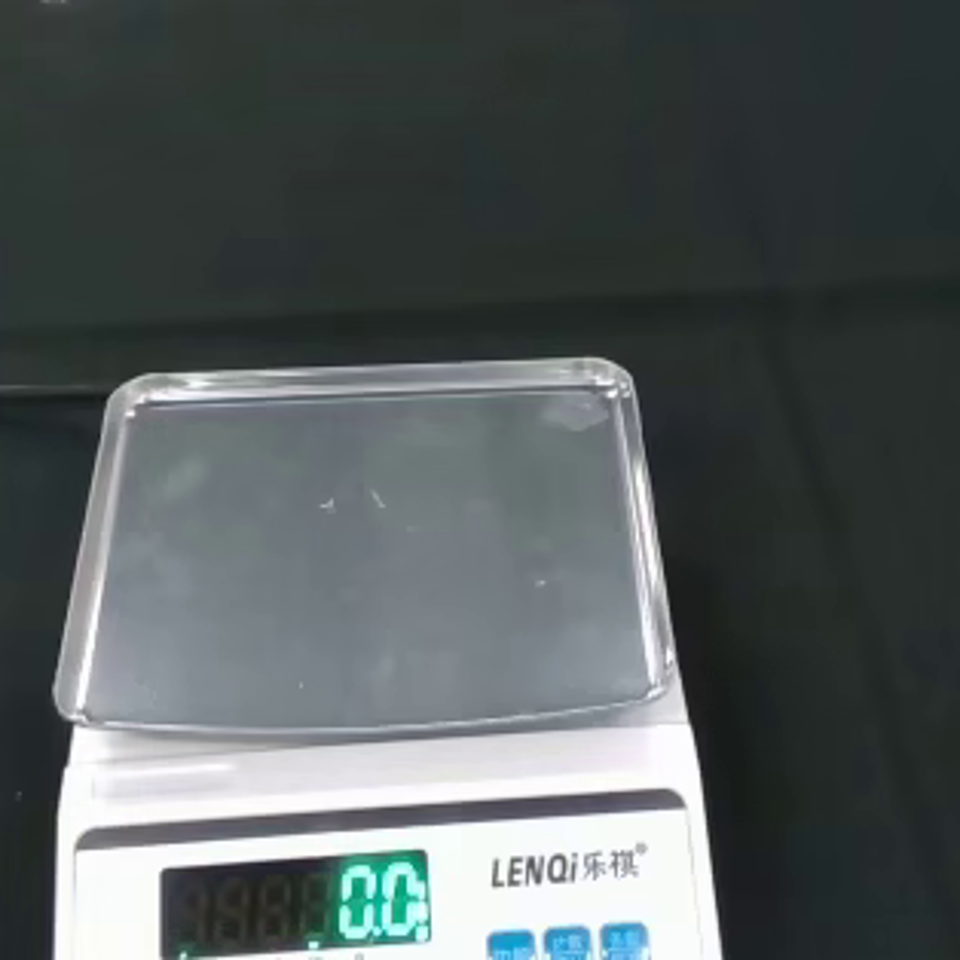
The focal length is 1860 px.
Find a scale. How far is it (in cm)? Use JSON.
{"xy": [377, 735], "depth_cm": 55.3}
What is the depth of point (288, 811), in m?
0.55
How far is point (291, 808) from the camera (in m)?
0.55
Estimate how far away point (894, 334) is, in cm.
79.0
